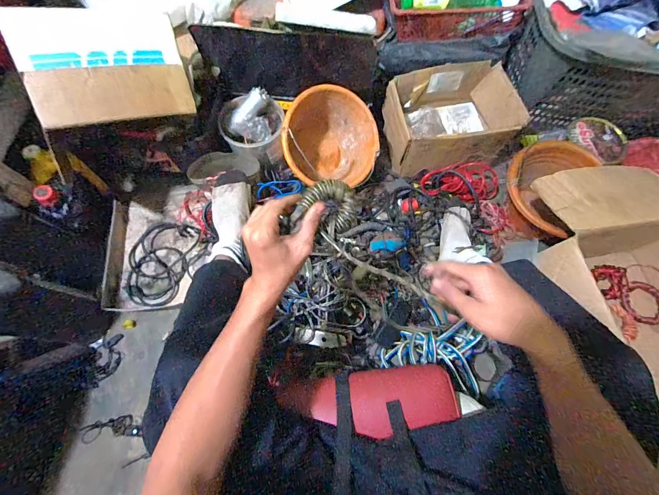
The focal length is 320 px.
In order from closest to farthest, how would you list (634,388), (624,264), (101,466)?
1. (634,388)
2. (101,466)
3. (624,264)

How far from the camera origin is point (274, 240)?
0.363 meters

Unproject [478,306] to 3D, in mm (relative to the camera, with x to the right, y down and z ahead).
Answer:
(161, 64, 343)

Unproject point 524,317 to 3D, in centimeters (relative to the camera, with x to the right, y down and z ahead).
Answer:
(20.2, 7.3, 33.0)

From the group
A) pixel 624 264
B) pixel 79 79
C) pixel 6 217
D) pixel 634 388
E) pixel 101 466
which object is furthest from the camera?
pixel 624 264

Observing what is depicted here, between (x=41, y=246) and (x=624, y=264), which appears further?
(x=624, y=264)

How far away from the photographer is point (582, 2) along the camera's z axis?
2.452 ft

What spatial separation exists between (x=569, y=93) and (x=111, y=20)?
108.3 cm

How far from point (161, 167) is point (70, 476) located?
0.759m

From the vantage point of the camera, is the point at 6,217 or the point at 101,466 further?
the point at 101,466

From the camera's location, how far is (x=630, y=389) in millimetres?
394

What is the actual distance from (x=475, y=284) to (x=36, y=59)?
0.766 metres

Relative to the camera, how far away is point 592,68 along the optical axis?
72.7 centimetres

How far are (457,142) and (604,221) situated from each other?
350mm

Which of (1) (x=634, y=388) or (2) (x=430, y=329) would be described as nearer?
(1) (x=634, y=388)

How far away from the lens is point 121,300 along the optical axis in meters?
0.805

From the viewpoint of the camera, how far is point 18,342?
2.133ft

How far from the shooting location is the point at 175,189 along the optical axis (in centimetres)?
91.6

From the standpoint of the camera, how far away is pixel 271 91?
84.7 centimetres

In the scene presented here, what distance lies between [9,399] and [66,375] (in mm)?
98

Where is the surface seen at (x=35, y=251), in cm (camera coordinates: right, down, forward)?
(-64.6, 1.0, 69.8)

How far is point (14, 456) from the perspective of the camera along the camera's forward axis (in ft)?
2.109

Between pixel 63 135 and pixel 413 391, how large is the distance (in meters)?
0.933
